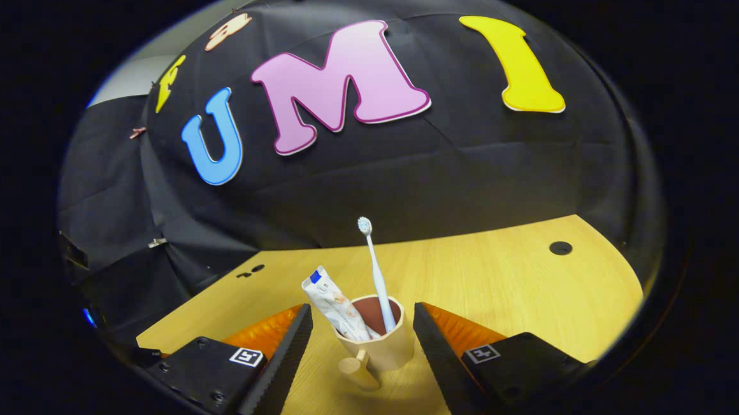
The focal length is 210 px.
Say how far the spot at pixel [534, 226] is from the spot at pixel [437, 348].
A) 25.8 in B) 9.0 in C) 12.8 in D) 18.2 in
D
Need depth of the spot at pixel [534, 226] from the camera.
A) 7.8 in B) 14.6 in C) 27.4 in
B
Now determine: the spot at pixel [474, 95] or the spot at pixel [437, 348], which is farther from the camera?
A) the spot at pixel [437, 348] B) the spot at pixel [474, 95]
B
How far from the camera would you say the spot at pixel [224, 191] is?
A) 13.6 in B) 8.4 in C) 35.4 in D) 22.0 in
D
